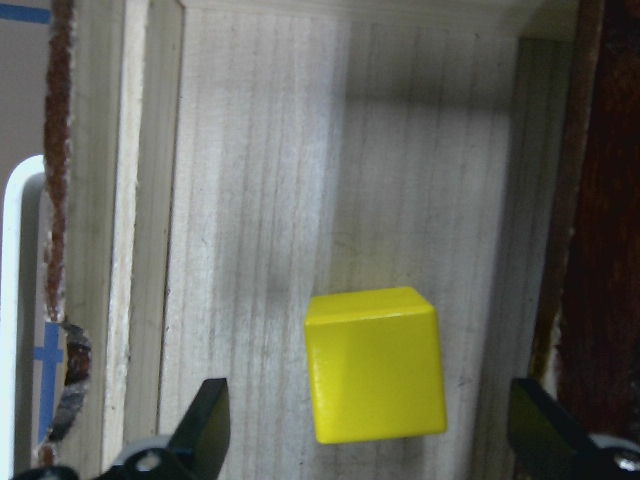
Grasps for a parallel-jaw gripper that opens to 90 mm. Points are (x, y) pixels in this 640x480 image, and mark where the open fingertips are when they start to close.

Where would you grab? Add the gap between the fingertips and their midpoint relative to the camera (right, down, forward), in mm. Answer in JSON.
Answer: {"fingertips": [[286, 359], [454, 343]], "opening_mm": 72, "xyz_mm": [18, 48, 200]}

